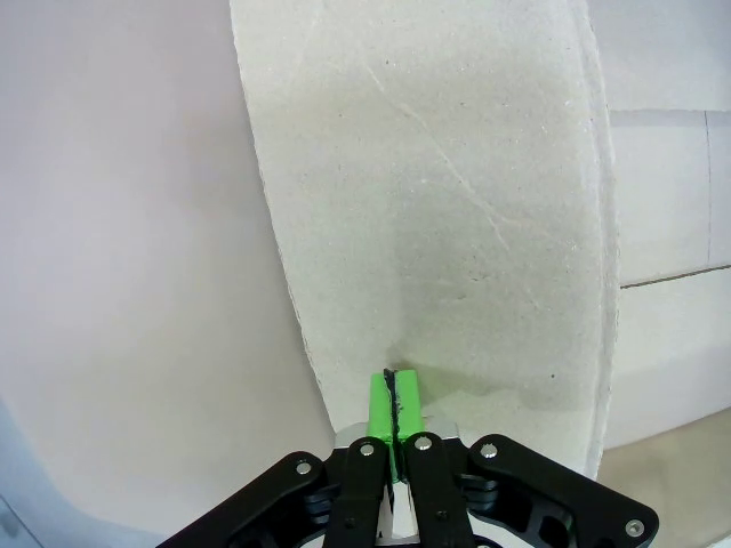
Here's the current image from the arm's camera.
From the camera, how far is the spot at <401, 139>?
about 4.9 inches
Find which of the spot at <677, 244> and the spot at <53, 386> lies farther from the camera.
the spot at <53, 386>
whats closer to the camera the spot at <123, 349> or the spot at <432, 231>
the spot at <432, 231>
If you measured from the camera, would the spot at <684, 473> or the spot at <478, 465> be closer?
the spot at <478, 465>
